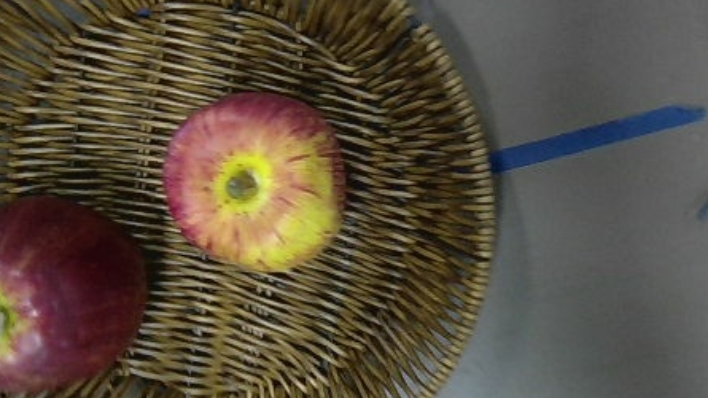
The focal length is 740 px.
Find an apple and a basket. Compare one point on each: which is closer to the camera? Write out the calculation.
Apple: at (252, 169), depth ~ 26.9 cm
Basket: at (129, 10), depth ~ 31.6 cm
Depths: 26.9 < 31.6
Answer: apple
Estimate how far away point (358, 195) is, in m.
0.331
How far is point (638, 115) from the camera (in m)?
0.331
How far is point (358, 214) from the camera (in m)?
0.333
